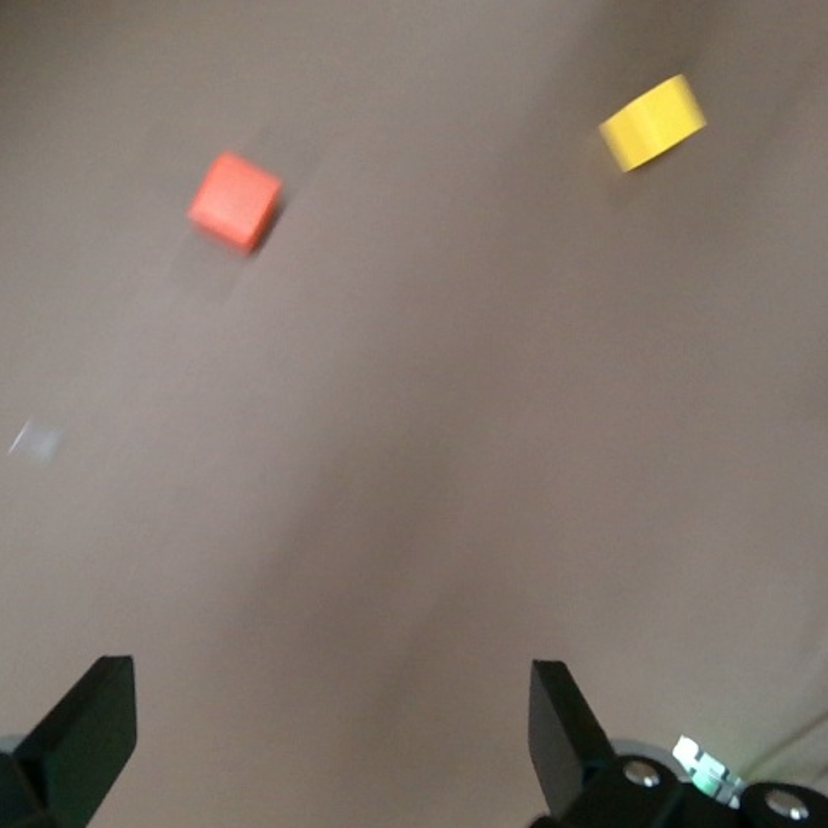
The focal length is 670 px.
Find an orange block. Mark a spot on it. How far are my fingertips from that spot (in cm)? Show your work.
Where the fingertips would meet: at (336, 674), depth ≈ 16.4 cm
Orange block: at (232, 206), depth ≈ 50.2 cm
Ahead = object depth - fingertip depth = 50.2 - 16.4 = 33.8 cm
Right of the fingertips ≈ -10.0 cm
Down from the fingertips ≈ -22.4 cm
Distance = √(ahead² + right² + down²) = √(33.8² + (-10.0)² + (-22.4)²) = 41.8 cm
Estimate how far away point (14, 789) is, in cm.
10.1
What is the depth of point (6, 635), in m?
0.530
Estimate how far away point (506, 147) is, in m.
0.587
